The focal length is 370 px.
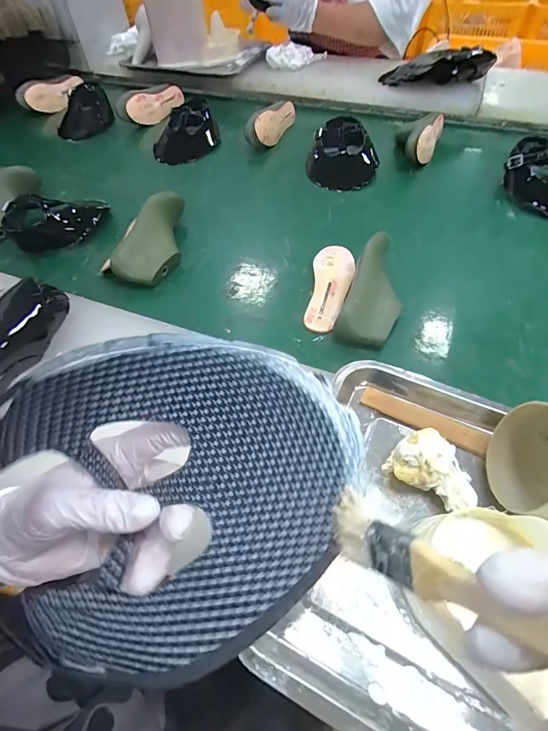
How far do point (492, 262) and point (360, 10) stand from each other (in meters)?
0.74

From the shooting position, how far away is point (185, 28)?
908 millimetres

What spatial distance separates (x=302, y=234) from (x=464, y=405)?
423 millimetres

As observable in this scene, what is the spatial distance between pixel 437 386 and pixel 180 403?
28.3 cm

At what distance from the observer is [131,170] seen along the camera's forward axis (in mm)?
858

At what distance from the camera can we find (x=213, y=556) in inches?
7.35

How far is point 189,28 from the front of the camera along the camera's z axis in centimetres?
90.2

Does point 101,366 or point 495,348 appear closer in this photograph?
point 101,366

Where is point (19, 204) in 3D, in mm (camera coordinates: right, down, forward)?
(-460, -291, 665)

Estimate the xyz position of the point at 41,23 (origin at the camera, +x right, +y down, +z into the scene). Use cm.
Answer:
(-69.2, -102.2, 109.6)

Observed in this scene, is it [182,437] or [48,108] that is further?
[48,108]

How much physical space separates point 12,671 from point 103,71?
1.50 meters

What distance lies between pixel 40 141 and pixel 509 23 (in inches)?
67.09

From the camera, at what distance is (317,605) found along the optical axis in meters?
0.29

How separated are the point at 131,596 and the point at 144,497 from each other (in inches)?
1.89

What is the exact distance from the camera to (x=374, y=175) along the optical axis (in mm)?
726

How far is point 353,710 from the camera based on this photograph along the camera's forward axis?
237 mm

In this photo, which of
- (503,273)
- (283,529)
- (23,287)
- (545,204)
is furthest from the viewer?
(545,204)

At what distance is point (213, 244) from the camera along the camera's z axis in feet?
2.10

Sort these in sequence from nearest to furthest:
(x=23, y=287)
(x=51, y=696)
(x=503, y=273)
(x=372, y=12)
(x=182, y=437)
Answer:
(x=182, y=437) → (x=51, y=696) → (x=23, y=287) → (x=503, y=273) → (x=372, y=12)

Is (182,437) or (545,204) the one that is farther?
(545,204)

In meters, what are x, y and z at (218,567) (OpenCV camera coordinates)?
(-0.028, 0.101, 0.185)

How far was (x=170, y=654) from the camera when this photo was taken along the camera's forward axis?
0.17 m
